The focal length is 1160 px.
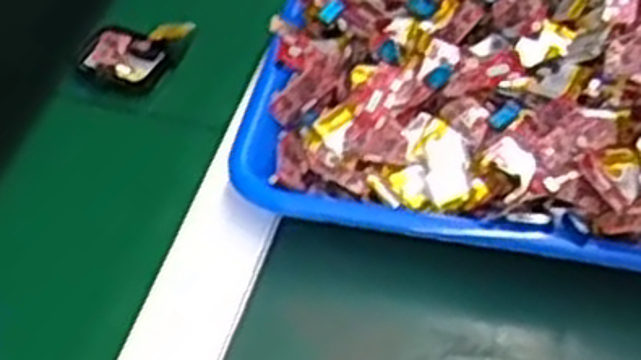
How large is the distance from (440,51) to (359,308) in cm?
13.1

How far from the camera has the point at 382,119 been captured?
52.2 centimetres

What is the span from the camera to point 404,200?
502 millimetres

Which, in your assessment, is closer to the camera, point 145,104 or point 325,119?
point 325,119

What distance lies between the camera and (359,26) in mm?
569

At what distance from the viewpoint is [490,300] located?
49.4cm

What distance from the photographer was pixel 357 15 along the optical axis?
0.57 metres

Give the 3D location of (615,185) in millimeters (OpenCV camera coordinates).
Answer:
(124, 3, 486)

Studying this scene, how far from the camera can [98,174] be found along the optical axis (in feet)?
1.82

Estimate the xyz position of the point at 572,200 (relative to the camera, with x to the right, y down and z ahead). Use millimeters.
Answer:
(106, 9, 487)

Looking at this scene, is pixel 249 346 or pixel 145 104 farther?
pixel 145 104

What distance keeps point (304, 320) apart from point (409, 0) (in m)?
0.18

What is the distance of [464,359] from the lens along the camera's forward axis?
47.5cm

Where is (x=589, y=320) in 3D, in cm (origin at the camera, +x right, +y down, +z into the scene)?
(11.6, 6.0, 49.4)

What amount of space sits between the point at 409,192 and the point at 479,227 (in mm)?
36

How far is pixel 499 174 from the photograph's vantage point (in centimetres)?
49.9

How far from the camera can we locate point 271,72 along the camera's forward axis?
54.6cm

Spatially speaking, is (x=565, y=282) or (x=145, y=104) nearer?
(x=565, y=282)

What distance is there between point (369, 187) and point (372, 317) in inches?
2.25

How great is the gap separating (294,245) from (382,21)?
132mm

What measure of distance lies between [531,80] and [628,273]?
0.11 m
